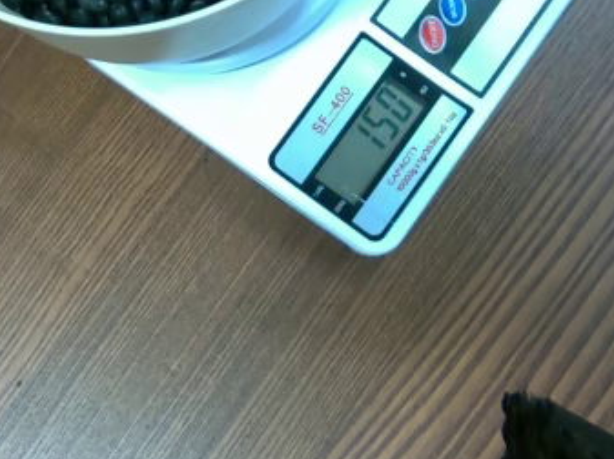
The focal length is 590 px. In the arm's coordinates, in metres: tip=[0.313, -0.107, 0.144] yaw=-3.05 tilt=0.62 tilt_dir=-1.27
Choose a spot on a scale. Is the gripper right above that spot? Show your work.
Scale: at (345, 104)
Spot straight below the gripper: (291, 349)
Offset right in the image ≈ 0.023 m
Offset up in the image ≈ 0.099 m
Image right, in the arm's axes = (cos(yaw), sin(yaw)) = (cos(-3.05), sin(-3.05)) = (-0.996, -0.091)
Image up, in the arm's axes = (-sin(yaw), cos(yaw)) = (0.091, -0.996)
Move = offset right × image right + offset up × image up = 0.023 × (-0.996, -0.091) + 0.099 × (0.091, -0.996) = (-0.014, -0.101) m
Goal = tip + move = (0.313, -0.107) + (-0.014, -0.101) = (0.299, -0.208) m
Length of the move = √((-0.014)² + (-0.101)²) = 0.102 m
Lined up (within 0.02 m)? 0.102 ≥ 0.02, so no
